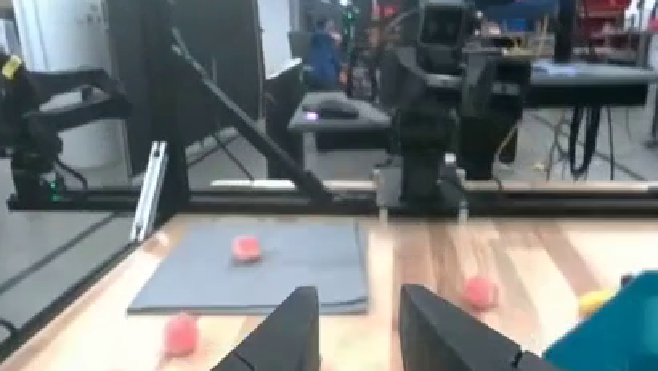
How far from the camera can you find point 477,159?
1.034 metres

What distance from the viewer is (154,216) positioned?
2.337 feet

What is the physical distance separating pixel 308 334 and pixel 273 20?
15.515ft

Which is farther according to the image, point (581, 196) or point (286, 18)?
point (286, 18)

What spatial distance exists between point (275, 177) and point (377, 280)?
34.1cm

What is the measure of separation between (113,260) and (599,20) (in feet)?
17.053

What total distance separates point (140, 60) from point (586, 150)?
1.245 m

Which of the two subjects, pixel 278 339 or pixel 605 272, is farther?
pixel 605 272

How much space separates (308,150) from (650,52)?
4.727m

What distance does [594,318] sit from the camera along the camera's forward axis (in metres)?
0.342

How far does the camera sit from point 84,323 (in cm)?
46.5

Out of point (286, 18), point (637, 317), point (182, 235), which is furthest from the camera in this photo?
point (286, 18)

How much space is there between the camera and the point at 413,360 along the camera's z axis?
0.307 feet

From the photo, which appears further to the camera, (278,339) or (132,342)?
(132,342)

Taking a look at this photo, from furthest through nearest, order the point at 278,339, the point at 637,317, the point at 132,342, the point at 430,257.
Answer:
the point at 430,257, the point at 132,342, the point at 637,317, the point at 278,339

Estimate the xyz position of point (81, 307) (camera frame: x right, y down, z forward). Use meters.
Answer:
(-0.245, 0.120, 0.495)

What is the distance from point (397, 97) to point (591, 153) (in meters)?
1.145

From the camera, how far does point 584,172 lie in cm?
149.5

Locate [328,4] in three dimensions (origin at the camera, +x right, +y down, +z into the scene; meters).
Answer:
(-0.013, -1.515, 4.445)

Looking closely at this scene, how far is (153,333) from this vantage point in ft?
1.470

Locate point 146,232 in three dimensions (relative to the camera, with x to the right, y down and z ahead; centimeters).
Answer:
(-24.1, 6.2, 67.4)

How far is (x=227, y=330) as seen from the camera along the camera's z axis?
0.453m

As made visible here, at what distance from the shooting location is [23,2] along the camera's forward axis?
363.2cm
